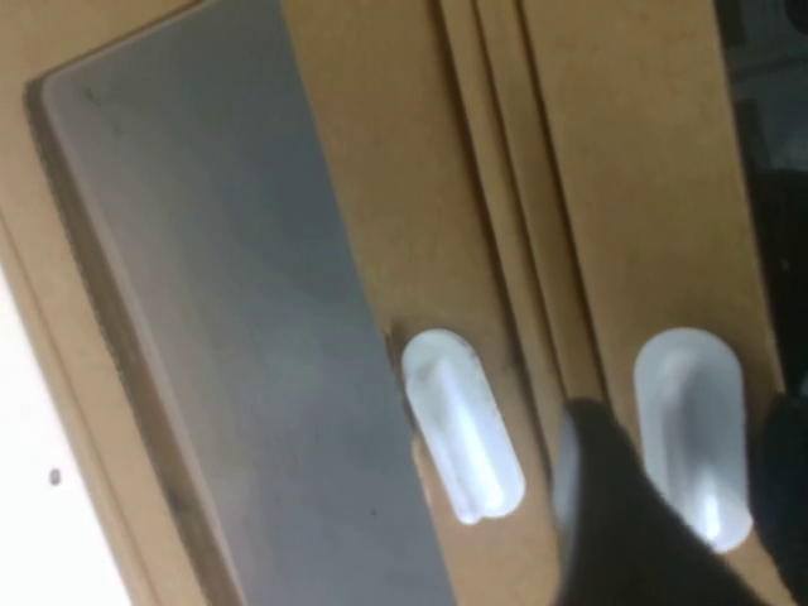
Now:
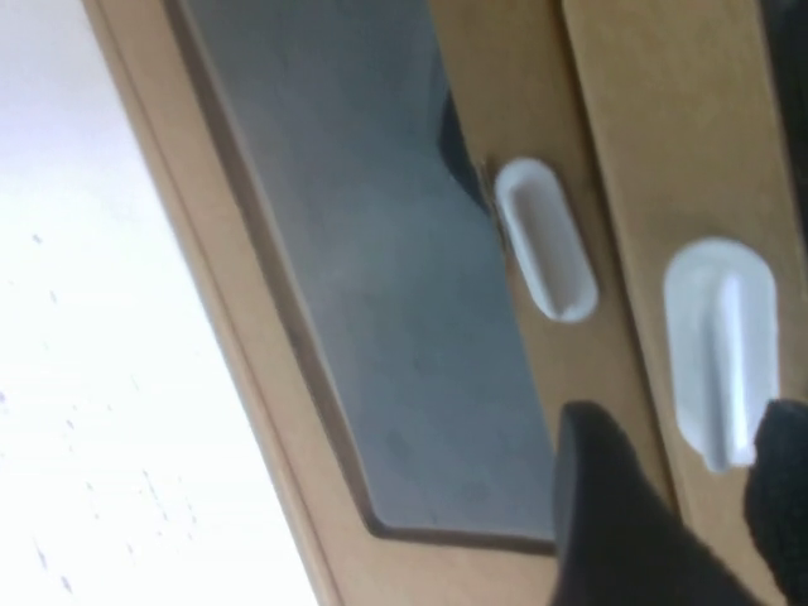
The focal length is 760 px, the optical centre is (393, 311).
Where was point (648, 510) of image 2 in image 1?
on the gripper
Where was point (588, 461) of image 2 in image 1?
on the gripper
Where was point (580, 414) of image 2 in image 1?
on the gripper
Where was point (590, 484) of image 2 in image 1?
on the gripper
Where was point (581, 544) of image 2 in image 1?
on the gripper
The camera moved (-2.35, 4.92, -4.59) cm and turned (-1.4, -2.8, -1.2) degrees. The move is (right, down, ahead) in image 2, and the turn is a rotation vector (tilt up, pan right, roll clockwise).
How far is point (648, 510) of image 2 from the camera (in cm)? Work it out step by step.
Same point in image 1: it moves with the camera, so can't triangulate
Estimated depth ≈ 8.2 cm
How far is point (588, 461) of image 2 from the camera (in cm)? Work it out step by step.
Same point in image 1: it moves with the camera, so can't triangulate
Estimated depth ≈ 9.4 cm
